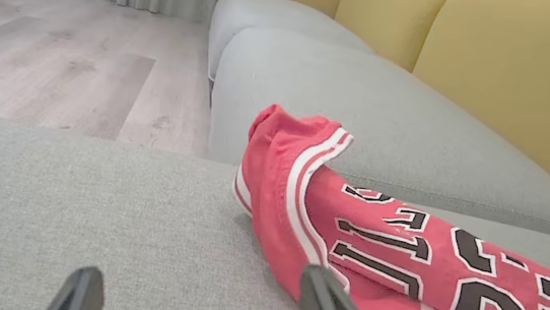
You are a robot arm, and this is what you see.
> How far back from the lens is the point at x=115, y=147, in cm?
45.5 cm
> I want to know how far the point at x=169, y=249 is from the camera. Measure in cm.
30.9 cm
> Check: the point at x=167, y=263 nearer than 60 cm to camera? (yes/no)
yes
